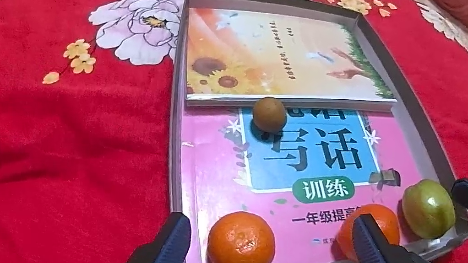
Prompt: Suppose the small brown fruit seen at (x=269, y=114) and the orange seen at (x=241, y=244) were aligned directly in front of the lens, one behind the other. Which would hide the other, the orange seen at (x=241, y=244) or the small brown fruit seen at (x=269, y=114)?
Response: the orange

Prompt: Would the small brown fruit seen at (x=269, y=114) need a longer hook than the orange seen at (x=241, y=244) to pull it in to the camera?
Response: yes

